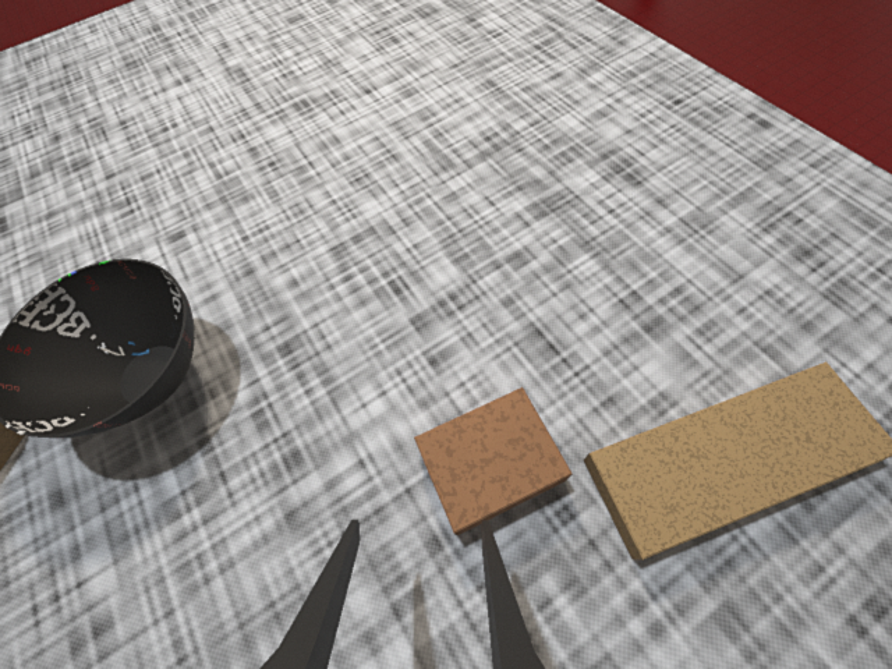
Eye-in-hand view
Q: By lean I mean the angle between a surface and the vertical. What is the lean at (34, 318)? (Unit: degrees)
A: 16
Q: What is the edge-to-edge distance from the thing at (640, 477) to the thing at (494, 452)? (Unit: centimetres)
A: 1.4
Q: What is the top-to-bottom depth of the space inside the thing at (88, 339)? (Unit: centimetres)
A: 5.3
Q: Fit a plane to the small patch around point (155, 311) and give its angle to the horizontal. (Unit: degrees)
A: 54
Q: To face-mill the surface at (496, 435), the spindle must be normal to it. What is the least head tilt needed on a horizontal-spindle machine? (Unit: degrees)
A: 90
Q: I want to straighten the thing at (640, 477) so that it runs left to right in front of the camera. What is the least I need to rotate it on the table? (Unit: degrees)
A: 19
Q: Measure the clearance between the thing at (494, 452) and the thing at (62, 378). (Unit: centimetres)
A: 13.5
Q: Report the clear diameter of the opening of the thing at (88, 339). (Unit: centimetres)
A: 10.7
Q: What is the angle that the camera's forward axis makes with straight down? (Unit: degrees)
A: 28
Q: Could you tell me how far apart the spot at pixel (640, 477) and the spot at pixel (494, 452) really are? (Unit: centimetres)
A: 7.5
